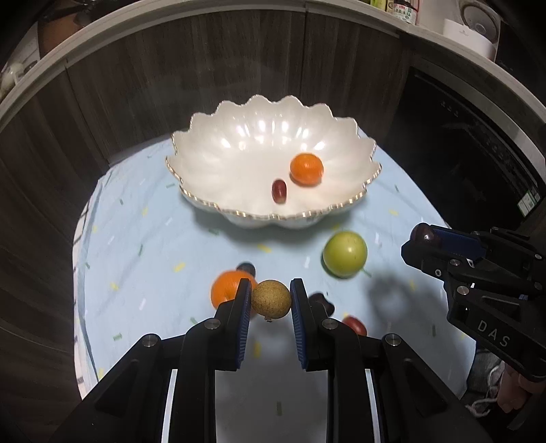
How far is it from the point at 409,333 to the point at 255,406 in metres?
0.178

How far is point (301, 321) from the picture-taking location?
0.261 ft

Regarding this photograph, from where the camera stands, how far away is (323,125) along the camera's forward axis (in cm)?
32.2

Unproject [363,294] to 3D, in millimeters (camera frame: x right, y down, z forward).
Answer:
(102, 68, 207)

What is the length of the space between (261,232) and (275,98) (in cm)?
45.0

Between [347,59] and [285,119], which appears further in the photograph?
[347,59]

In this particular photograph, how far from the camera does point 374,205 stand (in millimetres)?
274

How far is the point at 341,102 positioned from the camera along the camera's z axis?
56.3cm

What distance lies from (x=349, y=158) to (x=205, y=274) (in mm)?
258

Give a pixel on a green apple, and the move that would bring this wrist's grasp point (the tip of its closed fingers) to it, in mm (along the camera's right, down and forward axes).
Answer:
(345, 254), offset (73, -13, 64)

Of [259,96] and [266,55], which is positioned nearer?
[259,96]

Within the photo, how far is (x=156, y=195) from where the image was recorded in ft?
0.922

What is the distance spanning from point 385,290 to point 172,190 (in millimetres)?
315

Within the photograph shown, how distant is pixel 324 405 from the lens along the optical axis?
14.2cm

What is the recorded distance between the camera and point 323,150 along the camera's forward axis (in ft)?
1.069

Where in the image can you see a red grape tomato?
(355,325)

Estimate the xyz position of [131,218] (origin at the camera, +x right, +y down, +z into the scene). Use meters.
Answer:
(-0.201, -0.020, 0.256)

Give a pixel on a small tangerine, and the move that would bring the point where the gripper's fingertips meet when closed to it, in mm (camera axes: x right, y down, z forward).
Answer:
(306, 169), offset (48, -117, 134)

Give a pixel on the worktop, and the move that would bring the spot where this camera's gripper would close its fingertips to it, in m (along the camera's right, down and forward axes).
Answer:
(137, 259), offset (-0.165, -0.001, 0.091)

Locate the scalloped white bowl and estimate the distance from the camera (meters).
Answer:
[218,150], 0.315 meters

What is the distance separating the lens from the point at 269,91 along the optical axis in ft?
1.566

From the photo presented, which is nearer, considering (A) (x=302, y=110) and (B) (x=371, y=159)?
(B) (x=371, y=159)

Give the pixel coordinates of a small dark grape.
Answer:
[246,268]
